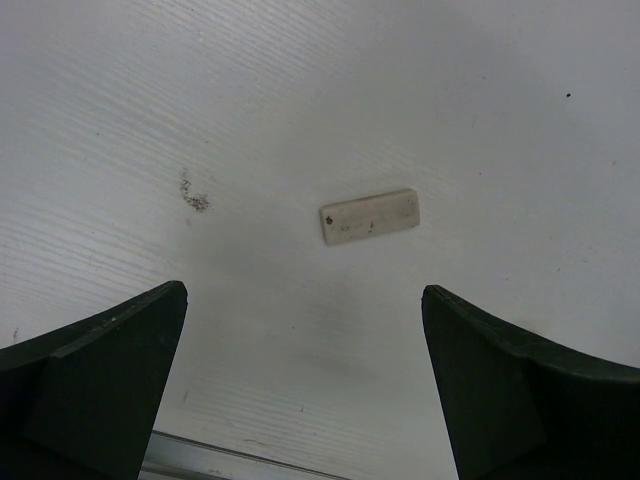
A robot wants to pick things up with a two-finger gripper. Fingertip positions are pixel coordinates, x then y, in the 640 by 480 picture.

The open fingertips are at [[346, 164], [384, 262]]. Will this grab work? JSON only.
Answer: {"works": true}

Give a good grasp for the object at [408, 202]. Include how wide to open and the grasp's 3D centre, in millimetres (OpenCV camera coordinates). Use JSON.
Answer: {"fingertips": [[362, 176], [372, 251]], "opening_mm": 43, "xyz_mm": [29, -17, 217]}

